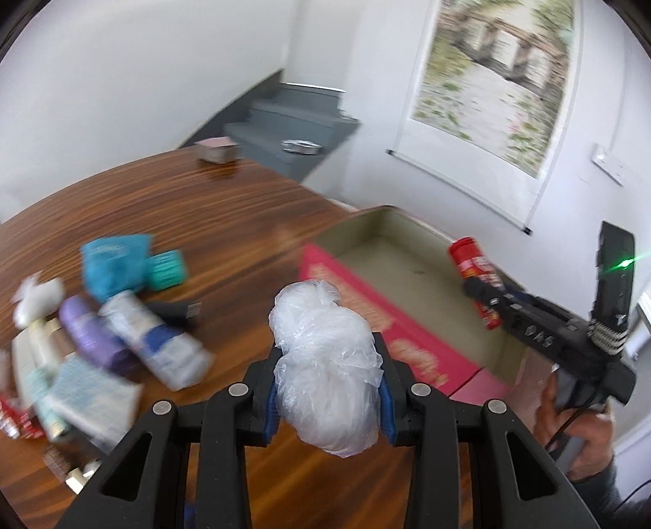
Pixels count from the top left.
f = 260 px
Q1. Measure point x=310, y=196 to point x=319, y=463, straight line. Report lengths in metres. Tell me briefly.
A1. The 3D distance between point x=310, y=196 and point x=319, y=463 comes to 0.423 m.

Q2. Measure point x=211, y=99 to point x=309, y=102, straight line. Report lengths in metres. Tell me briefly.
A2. The 3D distance between point x=211, y=99 and point x=309, y=102 comes to 0.708 m.

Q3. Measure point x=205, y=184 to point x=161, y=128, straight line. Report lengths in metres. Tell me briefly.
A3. The 3D distance between point x=205, y=184 and point x=161, y=128 comes to 1.454 m.

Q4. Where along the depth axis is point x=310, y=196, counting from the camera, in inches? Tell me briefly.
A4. The z-distance from the camera to point x=310, y=196 is 18.7 in.

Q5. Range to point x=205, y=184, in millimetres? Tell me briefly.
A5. Point x=205, y=184 has a depth from the camera of 455 mm.

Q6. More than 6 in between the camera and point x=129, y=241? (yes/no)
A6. yes

